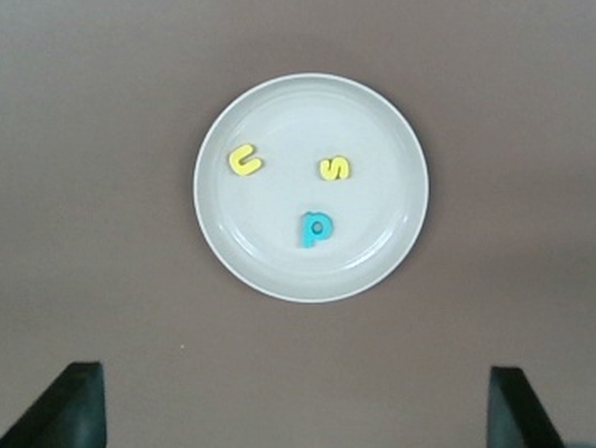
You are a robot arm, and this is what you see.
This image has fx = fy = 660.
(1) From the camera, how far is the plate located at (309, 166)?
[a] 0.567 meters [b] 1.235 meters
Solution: [a]
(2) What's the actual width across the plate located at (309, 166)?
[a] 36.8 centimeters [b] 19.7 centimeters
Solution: [b]
